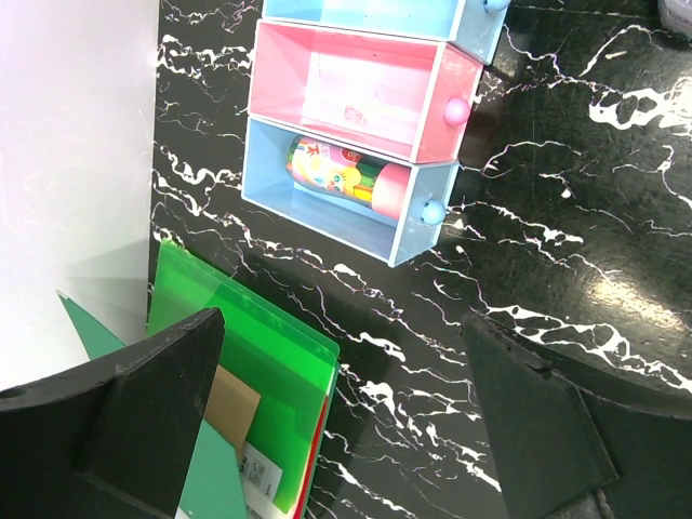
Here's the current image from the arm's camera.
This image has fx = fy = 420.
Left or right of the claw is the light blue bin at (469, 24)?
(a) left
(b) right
b

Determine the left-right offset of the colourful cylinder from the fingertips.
12 millimetres to the left

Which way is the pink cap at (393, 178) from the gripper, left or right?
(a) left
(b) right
b

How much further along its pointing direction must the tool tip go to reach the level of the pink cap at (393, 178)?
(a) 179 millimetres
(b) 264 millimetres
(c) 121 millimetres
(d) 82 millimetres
a

